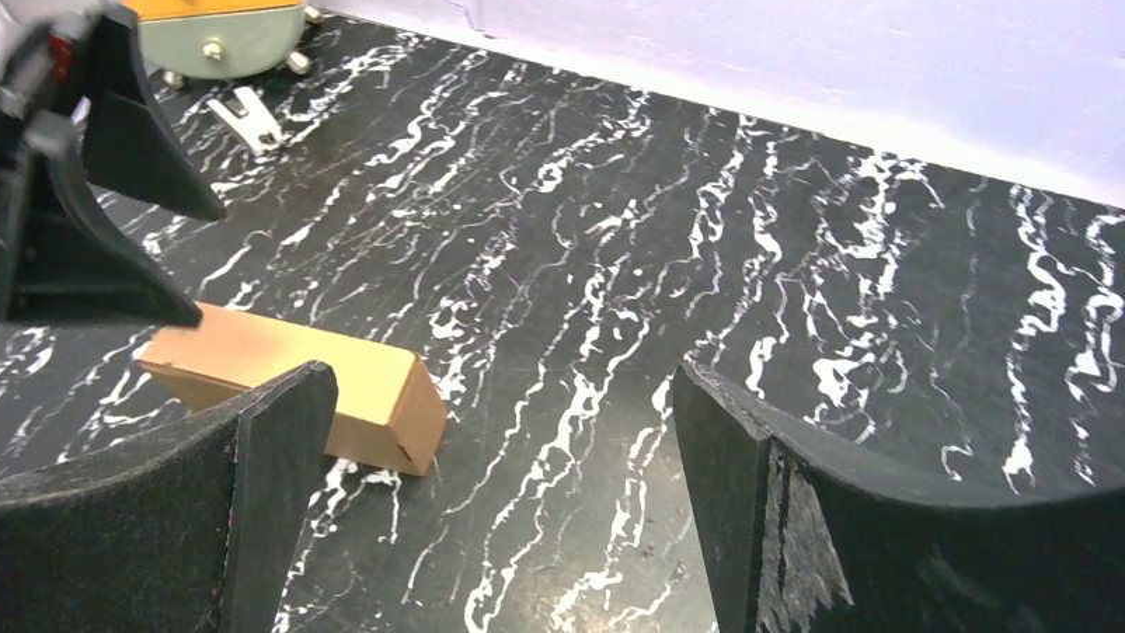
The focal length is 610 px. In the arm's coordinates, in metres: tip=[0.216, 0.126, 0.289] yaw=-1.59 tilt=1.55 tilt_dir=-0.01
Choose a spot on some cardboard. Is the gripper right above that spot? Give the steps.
Cardboard: at (213, 360)
Going straight down, the gripper lands at: (554, 620)
Gap right in the image ≈ -0.207 m
Gap up in the image ≈ 0.134 m
Image right, in the arm's axes = (cos(yaw), sin(yaw)) = (cos(-1.59), sin(-1.59)) = (-0.019, -1.000)
Image up, in the arm's axes = (-sin(yaw), cos(yaw)) = (1.000, -0.019)
Move = gap right * image right + gap up * image up = -0.207 * (-0.019, -1.000) + 0.134 * (1.000, -0.019) = (0.138, 0.204) m
Target = tip + move = (0.216, 0.126) + (0.138, 0.204) = (0.354, 0.330) m
Length of the move = sqrt(0.138^2 + 0.204^2) = 0.246 m
Lined up (within 0.02 m)? 0.246 >= 0.02, so no
